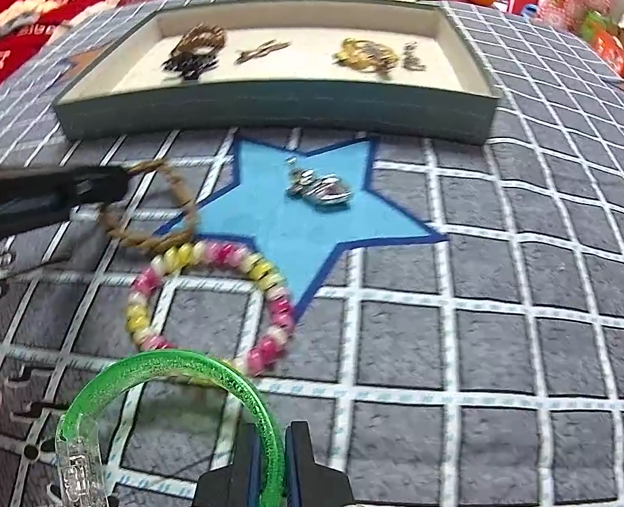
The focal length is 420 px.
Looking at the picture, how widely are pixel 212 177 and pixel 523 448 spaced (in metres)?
0.20

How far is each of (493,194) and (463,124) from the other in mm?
51

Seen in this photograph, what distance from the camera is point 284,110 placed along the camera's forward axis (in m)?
0.24

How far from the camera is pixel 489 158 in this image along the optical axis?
0.24 meters

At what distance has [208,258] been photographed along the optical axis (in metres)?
0.18

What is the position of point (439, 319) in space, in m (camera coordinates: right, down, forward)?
(0.052, 0.025, 0.163)

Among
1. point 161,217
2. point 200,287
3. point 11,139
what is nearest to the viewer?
point 200,287

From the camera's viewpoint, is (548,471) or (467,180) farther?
(467,180)

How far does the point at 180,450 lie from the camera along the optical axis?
12.8 cm

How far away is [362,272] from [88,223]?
147 mm

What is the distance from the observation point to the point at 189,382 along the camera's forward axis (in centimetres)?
14.5

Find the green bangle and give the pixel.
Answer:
(172,371)

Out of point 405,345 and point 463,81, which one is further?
point 463,81

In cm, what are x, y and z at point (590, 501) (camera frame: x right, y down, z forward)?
(10.8, 8.4, 11.0)

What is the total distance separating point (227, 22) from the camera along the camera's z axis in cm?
38.2

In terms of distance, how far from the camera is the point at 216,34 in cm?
34.6

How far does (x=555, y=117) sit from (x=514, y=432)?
0.26 m

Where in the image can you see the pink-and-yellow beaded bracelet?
[212,303]

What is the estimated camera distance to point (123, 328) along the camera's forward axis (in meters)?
0.16
